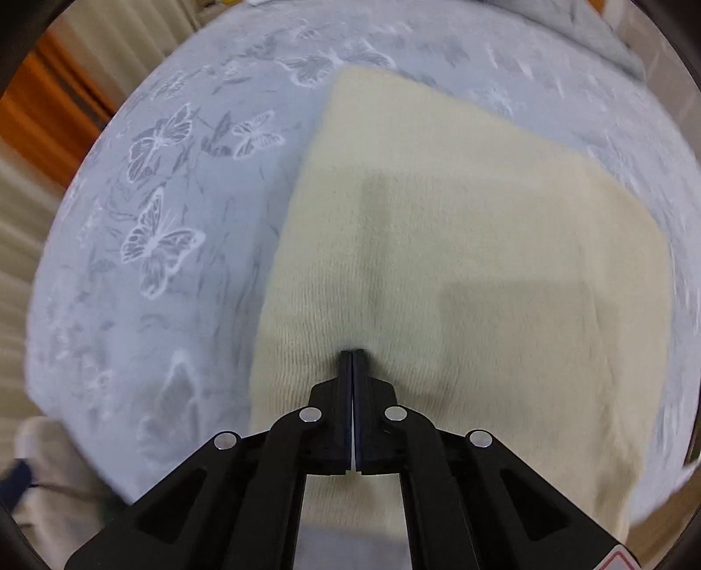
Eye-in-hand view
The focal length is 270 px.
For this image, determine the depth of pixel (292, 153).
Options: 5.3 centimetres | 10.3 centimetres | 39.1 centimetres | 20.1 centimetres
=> 20.1 centimetres
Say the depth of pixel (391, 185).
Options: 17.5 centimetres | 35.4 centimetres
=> 17.5 centimetres
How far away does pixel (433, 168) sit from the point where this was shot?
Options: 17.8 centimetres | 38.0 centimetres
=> 17.8 centimetres
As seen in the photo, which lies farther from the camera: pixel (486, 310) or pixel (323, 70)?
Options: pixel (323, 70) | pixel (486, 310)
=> pixel (323, 70)
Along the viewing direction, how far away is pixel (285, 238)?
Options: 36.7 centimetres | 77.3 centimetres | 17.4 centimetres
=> 17.4 centimetres
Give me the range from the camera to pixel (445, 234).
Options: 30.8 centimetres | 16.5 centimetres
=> 16.5 centimetres
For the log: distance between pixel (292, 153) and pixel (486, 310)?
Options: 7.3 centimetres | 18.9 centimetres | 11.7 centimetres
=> 18.9 centimetres
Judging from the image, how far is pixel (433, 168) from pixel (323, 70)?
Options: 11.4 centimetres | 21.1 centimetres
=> 21.1 centimetres
